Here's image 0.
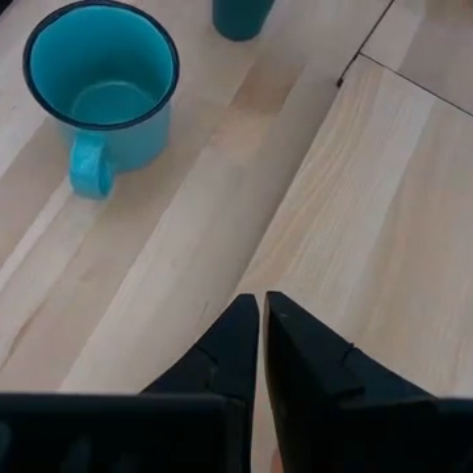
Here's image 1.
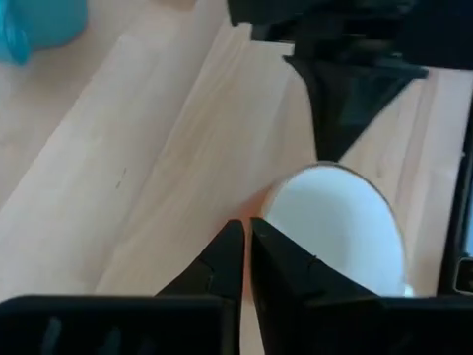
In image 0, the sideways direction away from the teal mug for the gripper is right.
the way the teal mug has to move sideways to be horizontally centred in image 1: right.
